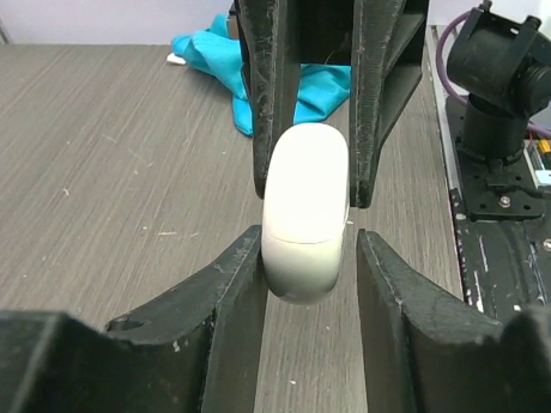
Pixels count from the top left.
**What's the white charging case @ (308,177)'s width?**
0.8 inches

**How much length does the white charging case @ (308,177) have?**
1.8 inches

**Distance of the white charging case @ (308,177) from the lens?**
4.5 inches

